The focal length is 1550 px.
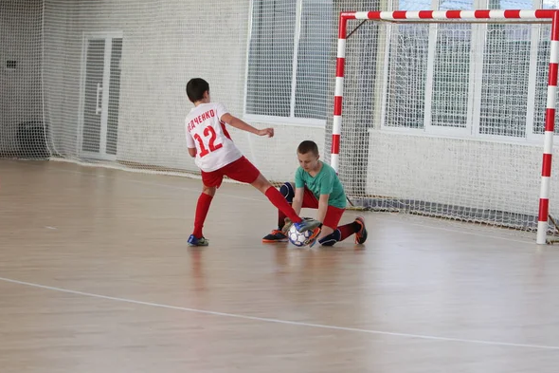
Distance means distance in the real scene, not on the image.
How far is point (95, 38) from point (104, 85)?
854 mm

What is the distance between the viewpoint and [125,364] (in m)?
5.59

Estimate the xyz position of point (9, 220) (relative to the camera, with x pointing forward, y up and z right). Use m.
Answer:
(11.83, -0.26, -2.06)

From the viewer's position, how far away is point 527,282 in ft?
30.4

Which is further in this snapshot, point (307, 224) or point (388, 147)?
point (388, 147)

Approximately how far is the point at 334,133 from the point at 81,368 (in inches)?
343

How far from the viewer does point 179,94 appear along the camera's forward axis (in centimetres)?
2209

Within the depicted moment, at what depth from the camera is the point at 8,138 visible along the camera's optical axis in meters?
24.9

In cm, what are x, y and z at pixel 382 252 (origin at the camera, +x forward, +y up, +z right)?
(1077, -46, 72)

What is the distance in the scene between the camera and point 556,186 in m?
14.6

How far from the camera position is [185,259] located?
9622 millimetres

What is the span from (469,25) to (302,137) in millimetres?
4008

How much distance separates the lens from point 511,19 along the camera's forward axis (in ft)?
43.1

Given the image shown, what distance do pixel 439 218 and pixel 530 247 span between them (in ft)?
9.09

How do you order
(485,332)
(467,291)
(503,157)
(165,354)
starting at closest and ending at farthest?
(165,354) → (485,332) → (467,291) → (503,157)

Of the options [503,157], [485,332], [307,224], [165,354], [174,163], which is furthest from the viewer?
[174,163]

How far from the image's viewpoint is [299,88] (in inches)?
759

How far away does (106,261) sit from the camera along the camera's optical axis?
30.5 feet

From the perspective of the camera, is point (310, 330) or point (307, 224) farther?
point (307, 224)

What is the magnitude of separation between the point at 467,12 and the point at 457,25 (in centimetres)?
286

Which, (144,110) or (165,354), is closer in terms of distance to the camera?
(165,354)

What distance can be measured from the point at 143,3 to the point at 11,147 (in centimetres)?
343

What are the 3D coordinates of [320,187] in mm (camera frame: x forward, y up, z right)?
(10670, -7, 284)
